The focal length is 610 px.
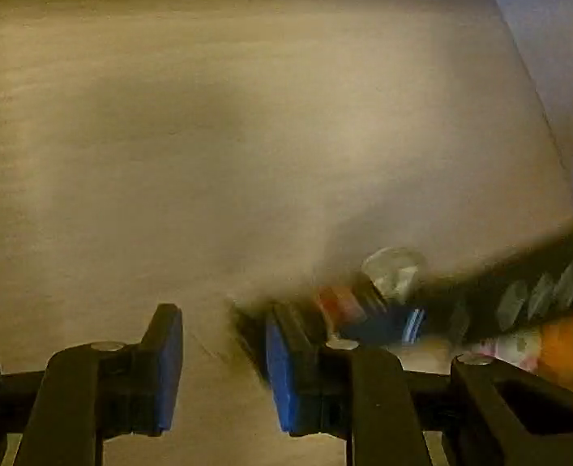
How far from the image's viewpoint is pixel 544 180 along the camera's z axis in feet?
1.226

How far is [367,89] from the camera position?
307 millimetres

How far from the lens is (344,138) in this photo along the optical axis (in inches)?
11.53

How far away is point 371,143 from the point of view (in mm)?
301

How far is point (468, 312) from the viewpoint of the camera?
0.547 ft

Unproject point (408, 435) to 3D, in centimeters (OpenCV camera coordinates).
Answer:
(1.7, 2.7, 7.8)

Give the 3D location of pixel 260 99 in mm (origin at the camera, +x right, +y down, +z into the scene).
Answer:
(-11, -61, 272)

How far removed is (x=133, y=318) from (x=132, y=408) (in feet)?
0.434

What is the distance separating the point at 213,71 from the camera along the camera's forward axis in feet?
0.860

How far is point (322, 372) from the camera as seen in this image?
10.7cm

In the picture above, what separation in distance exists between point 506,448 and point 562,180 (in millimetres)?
356

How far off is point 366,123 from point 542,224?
145 mm

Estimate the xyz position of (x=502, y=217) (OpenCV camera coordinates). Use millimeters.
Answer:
(127, -8, 342)

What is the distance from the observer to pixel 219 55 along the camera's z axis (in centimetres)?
26.5

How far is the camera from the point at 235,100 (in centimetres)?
26.6

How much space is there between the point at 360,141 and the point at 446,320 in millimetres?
147
